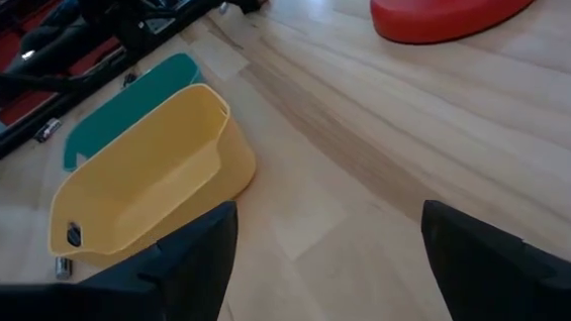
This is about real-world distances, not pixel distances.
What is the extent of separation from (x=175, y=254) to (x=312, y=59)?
0.311m

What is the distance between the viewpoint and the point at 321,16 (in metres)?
0.405

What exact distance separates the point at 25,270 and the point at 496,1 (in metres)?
0.489

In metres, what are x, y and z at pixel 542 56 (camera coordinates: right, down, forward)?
(0.176, -0.072, 0.217)

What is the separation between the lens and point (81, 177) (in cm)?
27.7

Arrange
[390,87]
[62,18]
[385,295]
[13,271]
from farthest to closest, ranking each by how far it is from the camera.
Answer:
1. [62,18]
2. [13,271]
3. [390,87]
4. [385,295]

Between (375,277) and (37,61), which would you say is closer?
(375,277)

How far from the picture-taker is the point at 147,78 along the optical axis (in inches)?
14.41

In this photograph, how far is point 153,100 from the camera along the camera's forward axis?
0.377 m

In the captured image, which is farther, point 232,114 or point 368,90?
point 232,114

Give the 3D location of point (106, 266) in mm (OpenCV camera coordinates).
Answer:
(-120, 71, 223)

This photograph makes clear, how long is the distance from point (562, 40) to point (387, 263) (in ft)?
0.648

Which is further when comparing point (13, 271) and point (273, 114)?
point (13, 271)

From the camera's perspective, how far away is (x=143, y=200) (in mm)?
306

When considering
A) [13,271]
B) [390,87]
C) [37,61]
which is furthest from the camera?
[37,61]

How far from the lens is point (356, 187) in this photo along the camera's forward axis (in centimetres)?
21.8

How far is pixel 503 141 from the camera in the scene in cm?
19.0

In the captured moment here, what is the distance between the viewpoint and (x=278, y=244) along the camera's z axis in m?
0.217

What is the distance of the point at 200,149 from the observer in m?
0.314

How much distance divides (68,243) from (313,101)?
223 millimetres

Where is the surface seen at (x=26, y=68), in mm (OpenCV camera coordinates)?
(-630, -226, 808)

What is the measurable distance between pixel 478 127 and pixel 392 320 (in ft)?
0.426

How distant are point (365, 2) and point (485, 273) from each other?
14.74 inches
